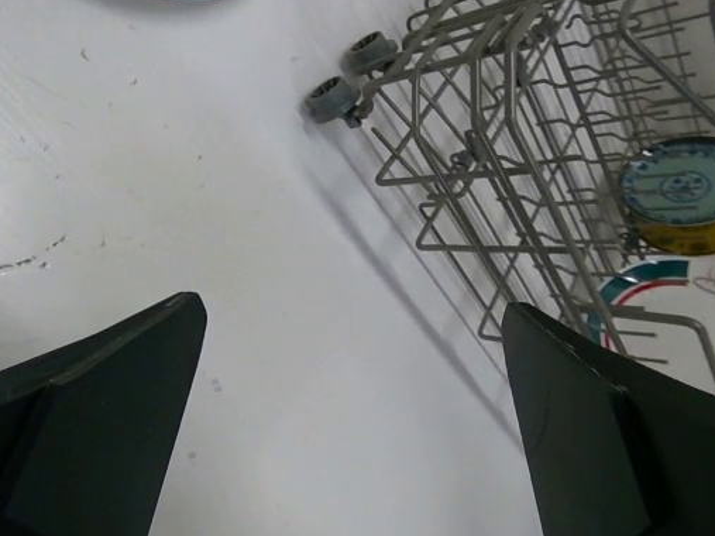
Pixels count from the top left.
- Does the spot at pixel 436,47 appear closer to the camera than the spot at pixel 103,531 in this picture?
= No.
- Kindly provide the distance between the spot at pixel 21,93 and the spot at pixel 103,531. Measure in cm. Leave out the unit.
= 22.7
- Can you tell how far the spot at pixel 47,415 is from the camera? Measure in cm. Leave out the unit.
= 8.3
